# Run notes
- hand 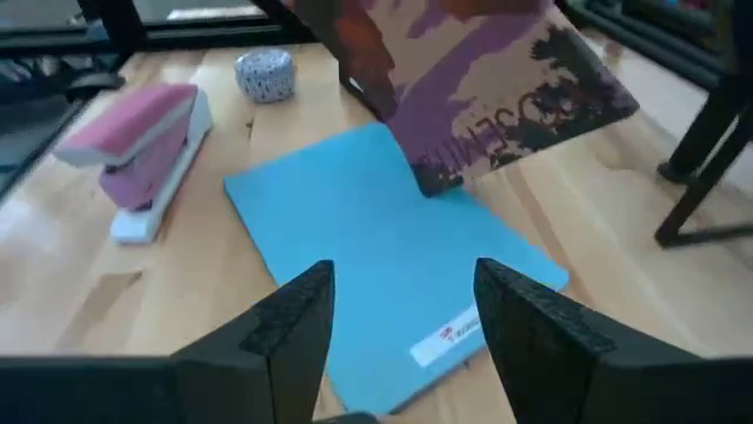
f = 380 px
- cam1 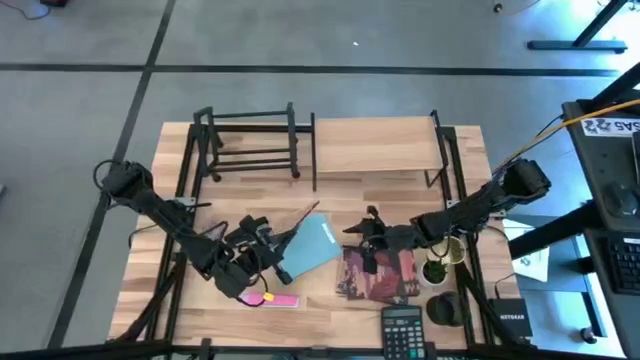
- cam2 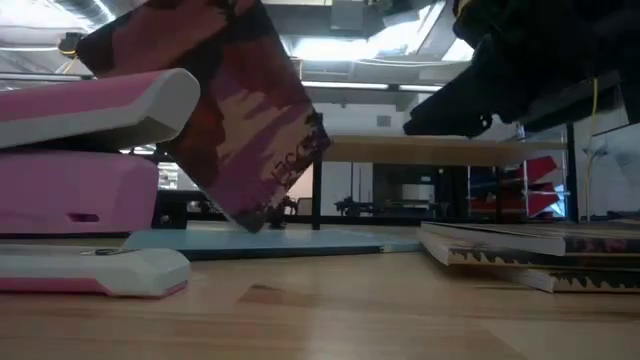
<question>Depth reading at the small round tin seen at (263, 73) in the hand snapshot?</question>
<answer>37.9 centimetres</answer>
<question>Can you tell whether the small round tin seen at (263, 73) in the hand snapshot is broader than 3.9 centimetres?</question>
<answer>yes</answer>
